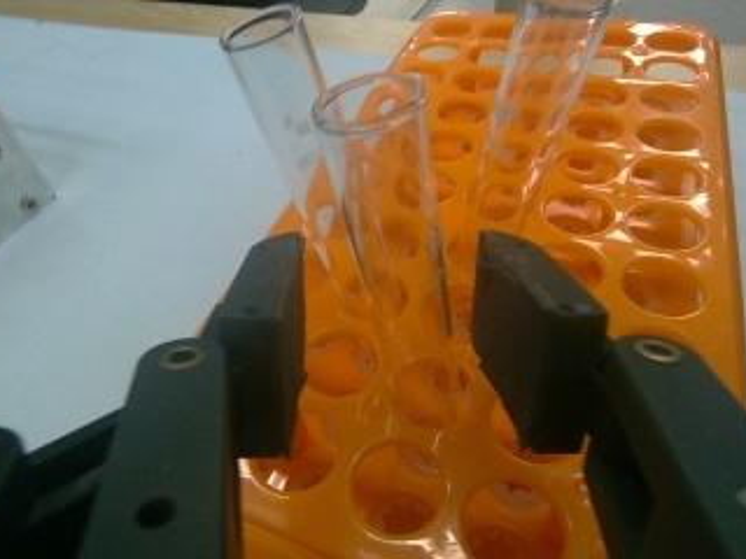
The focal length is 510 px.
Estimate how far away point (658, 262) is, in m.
0.128
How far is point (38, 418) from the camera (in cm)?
17.4
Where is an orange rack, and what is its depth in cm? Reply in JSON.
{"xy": [411, 480], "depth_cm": 10.1}
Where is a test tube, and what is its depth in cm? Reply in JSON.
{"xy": [558, 31], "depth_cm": 8.5}
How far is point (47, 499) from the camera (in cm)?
6.3
